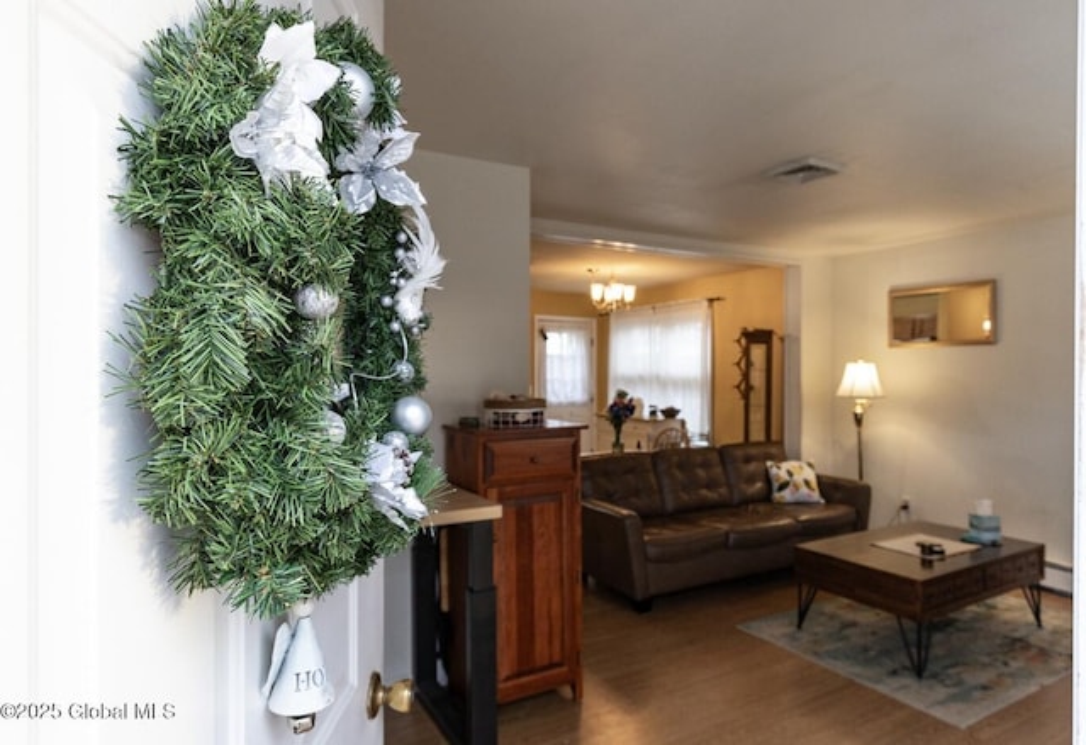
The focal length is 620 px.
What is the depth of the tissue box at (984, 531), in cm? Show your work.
Opposite edges: (962, 536), (1002, 536)
Real size ≈ 23.2 cm
Apparent size = 1002 - 962 = 40 px
Distance = focal length × real size / apparent size = 620 × 23.2 / 40 = 359.6 cm
